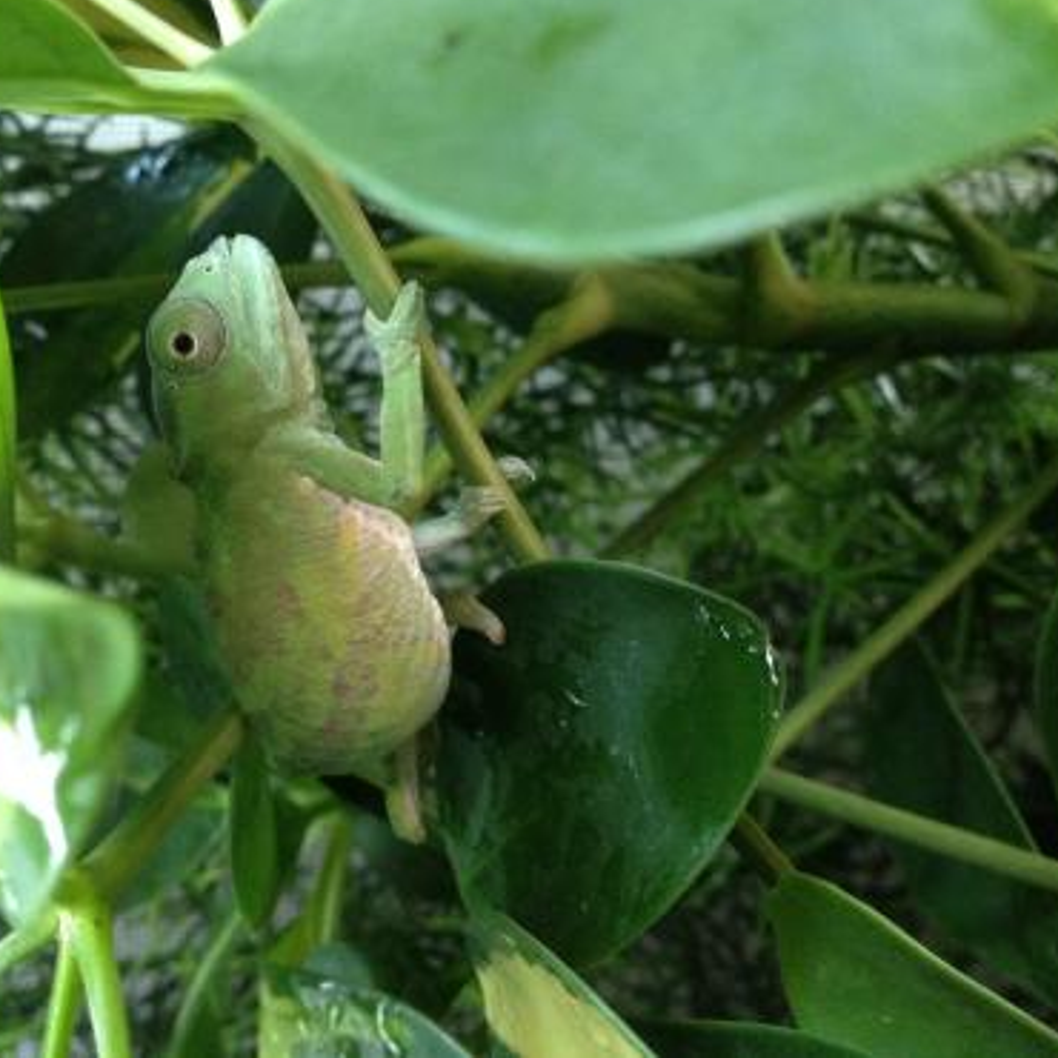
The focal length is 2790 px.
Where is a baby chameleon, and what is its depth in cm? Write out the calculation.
Pixel: (307, 524)
Edges: (221, 244), (404, 833)
Span in the image = sqrt((404 - 221)^2 + (833 - 244)^2) = 617 px
Physical span: about 7.0 cm
Distance from the camera = focal length * physical span / span in the image = 2790 * 7.0 / 617 = 31.7 cm
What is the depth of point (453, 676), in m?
0.311
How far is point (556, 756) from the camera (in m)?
0.287
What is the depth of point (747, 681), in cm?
26.7
